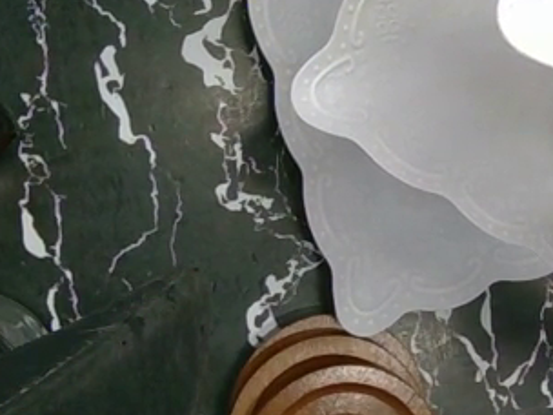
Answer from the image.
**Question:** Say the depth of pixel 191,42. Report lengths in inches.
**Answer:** 17.4

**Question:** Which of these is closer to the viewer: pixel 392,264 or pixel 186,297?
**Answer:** pixel 186,297

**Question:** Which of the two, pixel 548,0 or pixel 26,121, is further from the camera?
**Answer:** pixel 26,121

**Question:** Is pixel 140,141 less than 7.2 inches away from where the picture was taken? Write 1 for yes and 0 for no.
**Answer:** 0

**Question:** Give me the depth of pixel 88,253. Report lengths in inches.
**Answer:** 17.2

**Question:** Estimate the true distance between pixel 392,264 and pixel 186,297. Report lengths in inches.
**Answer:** 12.1

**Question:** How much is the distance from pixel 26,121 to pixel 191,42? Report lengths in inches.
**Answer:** 3.7

